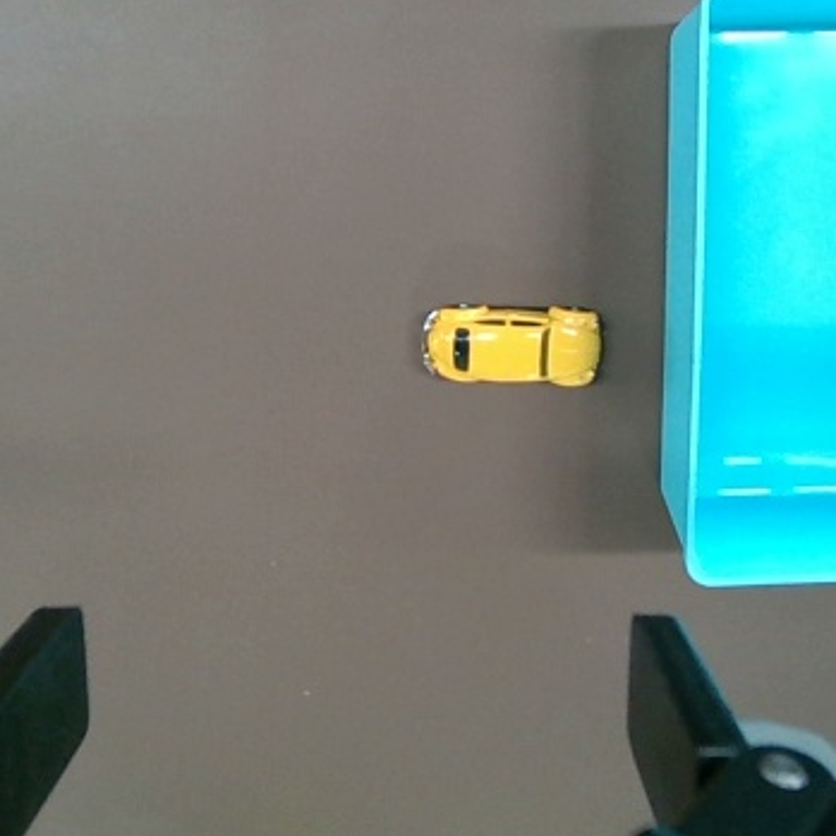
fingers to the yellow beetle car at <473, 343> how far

0.390 m.

